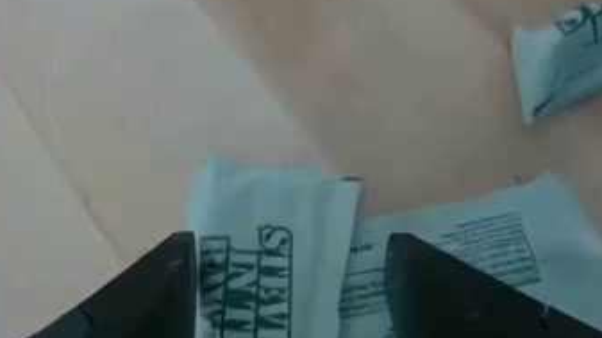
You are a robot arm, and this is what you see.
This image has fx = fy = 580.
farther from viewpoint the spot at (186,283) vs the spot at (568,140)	spot at (568,140)
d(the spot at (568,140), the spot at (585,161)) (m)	0.005
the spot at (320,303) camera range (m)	0.107
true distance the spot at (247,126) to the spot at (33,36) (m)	0.054
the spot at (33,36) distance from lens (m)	0.125
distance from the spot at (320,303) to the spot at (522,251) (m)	0.038
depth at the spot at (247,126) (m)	0.120
